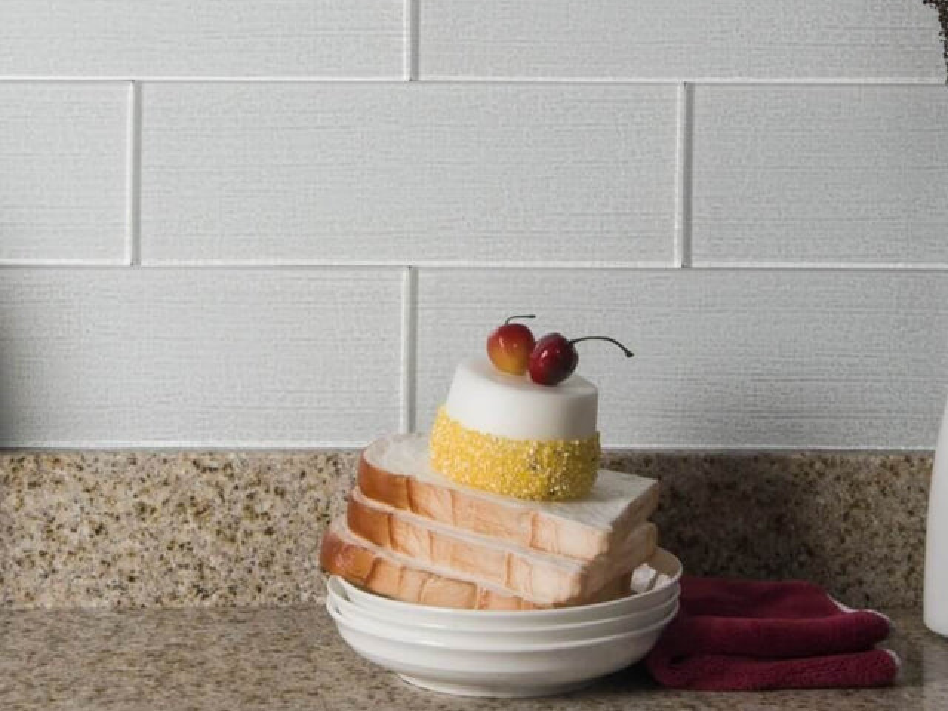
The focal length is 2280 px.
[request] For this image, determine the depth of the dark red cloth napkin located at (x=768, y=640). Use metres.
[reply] 1.144 metres
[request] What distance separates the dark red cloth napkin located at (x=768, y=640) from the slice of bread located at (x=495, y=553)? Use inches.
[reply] 5.9 inches
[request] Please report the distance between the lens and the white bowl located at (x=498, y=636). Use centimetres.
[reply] 108.6 centimetres
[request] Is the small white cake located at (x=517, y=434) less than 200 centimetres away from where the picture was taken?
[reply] yes
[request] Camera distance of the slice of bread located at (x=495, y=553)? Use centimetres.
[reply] 110.8 centimetres
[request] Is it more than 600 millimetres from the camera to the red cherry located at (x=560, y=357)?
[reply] yes
